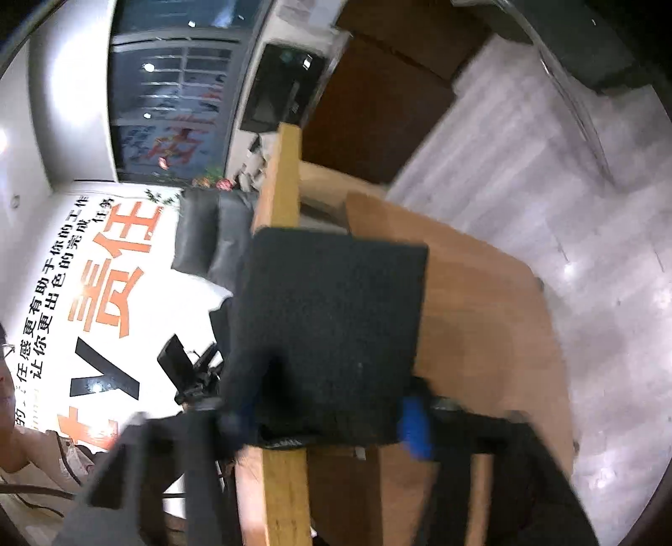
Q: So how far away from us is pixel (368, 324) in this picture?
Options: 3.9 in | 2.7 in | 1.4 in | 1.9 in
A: 3.9 in
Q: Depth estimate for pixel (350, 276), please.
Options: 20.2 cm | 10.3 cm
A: 10.3 cm
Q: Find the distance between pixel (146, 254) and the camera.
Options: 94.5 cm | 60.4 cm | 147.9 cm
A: 147.9 cm
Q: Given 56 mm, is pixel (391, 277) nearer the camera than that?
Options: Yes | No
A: No
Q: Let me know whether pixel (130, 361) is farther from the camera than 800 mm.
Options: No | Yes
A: Yes
